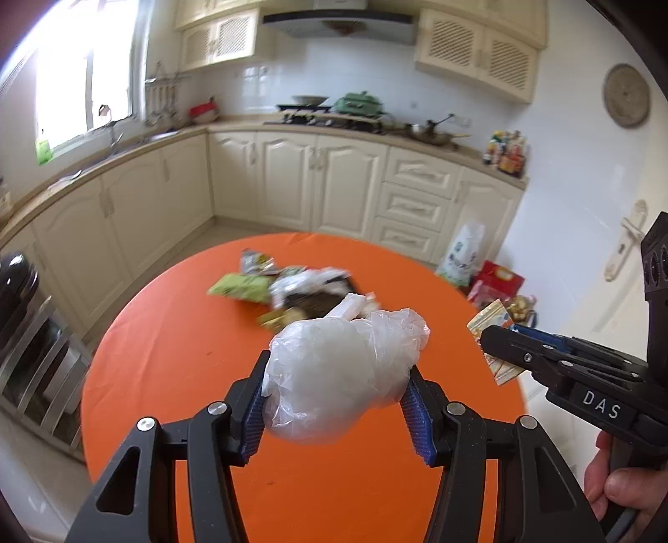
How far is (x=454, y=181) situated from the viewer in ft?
4.065

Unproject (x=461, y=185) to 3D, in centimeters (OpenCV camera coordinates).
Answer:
(68.2, -57.1, 123.8)

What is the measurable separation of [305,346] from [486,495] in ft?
0.903

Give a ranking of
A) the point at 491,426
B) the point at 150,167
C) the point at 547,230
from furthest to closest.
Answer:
the point at 150,167 → the point at 547,230 → the point at 491,426

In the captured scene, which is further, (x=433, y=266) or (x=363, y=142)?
(x=433, y=266)

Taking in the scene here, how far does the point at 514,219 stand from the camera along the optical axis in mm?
1243

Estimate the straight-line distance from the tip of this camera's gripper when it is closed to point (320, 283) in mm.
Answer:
221

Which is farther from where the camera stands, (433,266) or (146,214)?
(433,266)

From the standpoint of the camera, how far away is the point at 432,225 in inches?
56.70

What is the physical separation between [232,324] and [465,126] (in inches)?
75.77

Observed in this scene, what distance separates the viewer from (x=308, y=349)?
0.310 feet

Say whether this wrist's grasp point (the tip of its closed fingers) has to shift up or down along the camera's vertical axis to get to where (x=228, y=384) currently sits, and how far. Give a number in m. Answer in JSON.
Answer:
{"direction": "down", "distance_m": 0.068}

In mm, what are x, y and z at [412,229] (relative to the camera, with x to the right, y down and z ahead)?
(454, -364, 1494)

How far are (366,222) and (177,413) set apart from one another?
4.837 ft

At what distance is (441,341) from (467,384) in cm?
7.4

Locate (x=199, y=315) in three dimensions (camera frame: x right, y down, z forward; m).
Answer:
(-0.187, 0.033, 0.331)

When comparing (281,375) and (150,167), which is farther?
(150,167)

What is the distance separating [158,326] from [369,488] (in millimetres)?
326

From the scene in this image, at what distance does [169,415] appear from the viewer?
0.721 ft

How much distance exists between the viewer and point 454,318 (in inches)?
15.08

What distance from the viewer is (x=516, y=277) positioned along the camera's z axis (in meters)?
1.072

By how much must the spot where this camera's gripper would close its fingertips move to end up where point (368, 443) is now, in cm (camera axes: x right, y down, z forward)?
(3.4, 11.8, 10.3)

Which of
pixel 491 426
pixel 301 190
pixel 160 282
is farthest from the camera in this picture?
pixel 301 190

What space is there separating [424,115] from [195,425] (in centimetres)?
199.1

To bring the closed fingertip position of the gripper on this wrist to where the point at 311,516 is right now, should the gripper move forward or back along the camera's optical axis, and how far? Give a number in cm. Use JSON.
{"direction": "forward", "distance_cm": 4.1}

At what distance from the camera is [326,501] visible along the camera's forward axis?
0.607ft

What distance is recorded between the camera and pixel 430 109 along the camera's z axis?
142.2 cm
